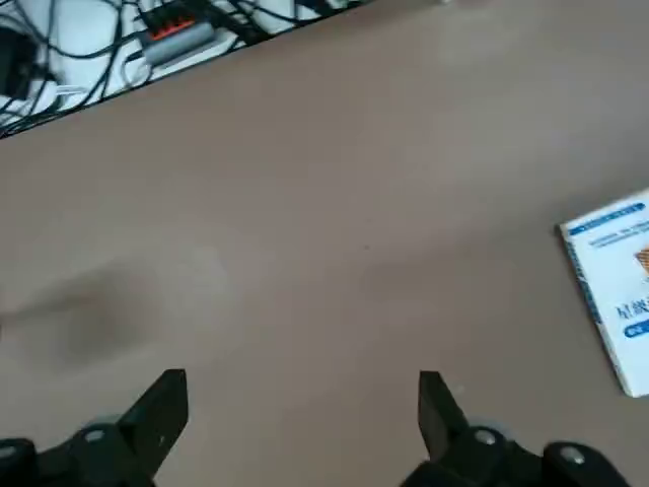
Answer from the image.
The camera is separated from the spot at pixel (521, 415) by 0.512 meters.
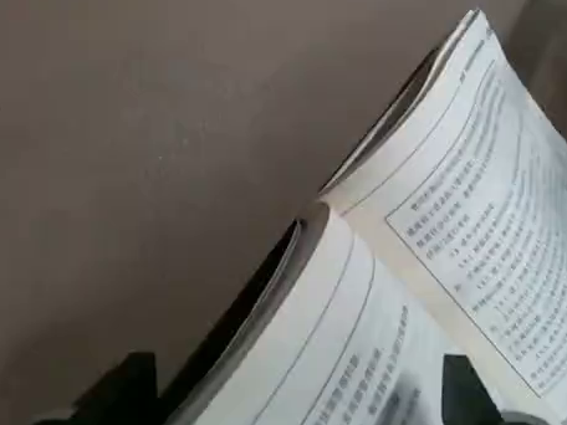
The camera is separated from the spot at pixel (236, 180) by 0.183 meters.
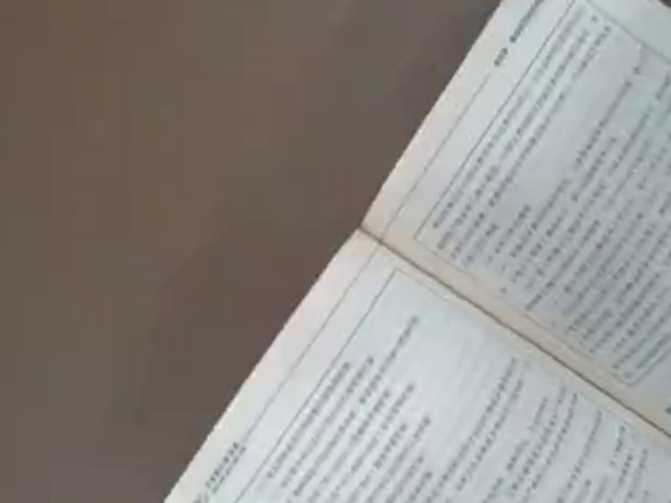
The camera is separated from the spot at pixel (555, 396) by 0.279 meters.
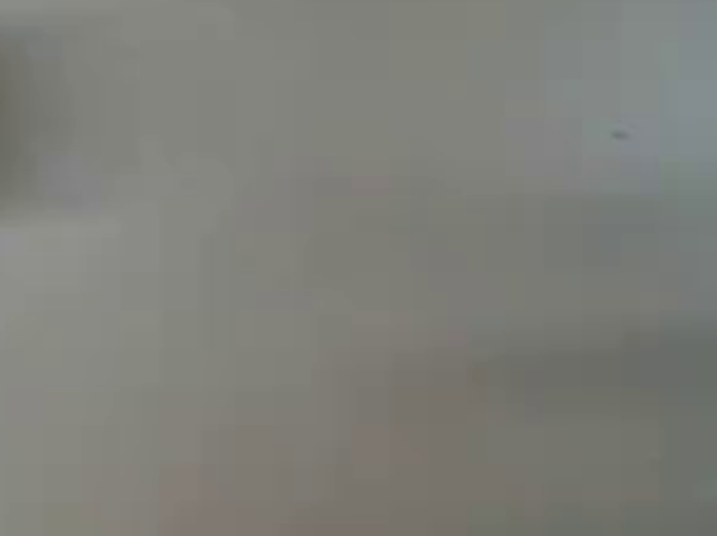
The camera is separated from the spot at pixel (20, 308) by 0.553 meters.
